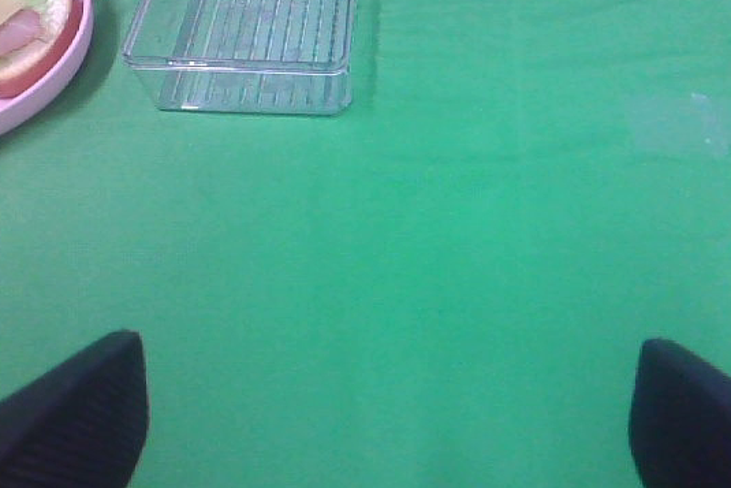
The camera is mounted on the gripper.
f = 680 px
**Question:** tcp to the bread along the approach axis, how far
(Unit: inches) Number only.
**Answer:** 12.7

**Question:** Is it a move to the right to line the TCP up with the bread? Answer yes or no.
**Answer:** No.

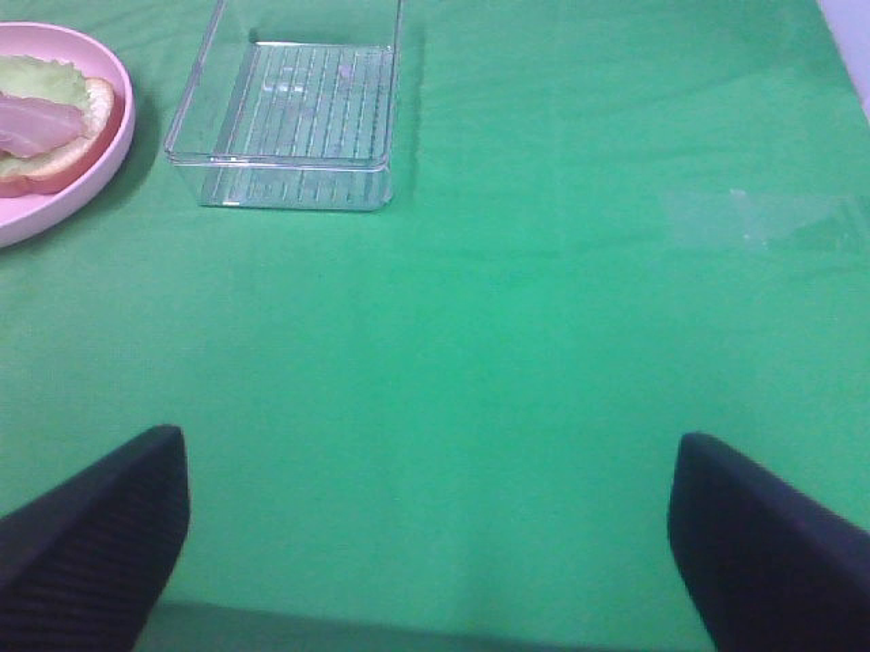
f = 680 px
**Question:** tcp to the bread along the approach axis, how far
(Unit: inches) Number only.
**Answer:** 12.7

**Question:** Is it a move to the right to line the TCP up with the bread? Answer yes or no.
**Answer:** No.

